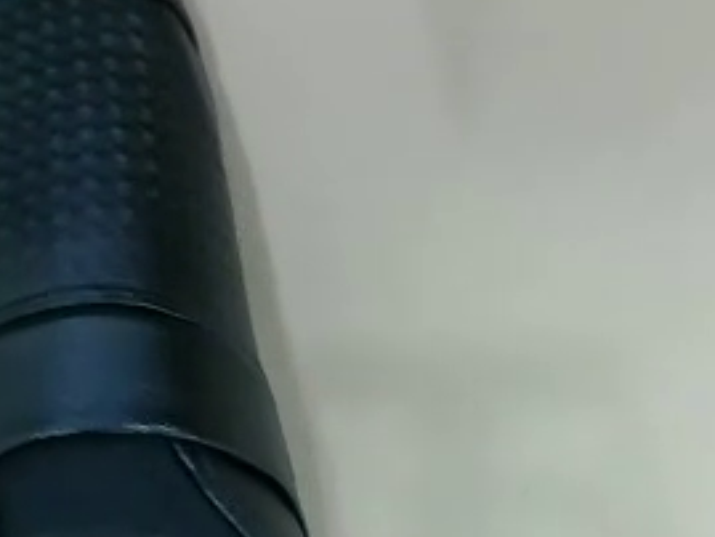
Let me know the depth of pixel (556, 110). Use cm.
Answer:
About 22.4 cm from the camera.
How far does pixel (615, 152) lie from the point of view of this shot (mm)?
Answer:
224 mm.
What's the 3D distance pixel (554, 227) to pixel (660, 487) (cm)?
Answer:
Around 7.2 cm, point to point.
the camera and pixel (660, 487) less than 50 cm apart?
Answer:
Yes.
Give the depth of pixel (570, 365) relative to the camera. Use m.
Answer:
It's roughly 0.233 m from the lens.
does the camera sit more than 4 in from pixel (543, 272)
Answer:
Yes.
